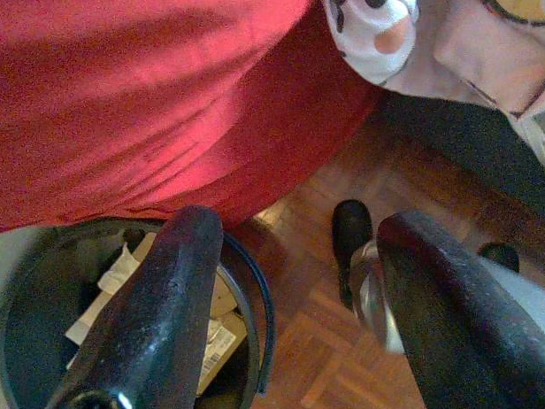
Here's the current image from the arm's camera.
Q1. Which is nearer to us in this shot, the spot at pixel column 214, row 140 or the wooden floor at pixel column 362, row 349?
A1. The spot at pixel column 214, row 140

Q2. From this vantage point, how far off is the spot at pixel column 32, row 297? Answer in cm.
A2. ~41.9 centimeters

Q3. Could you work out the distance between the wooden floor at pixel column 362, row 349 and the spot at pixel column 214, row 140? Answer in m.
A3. ~0.498 meters

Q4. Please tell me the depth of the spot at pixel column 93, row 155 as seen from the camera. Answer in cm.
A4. ~18.6 centimeters

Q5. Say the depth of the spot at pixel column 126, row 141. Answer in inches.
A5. ~7.6 inches

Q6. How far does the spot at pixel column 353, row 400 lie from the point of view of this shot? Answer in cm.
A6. ~62.6 centimeters

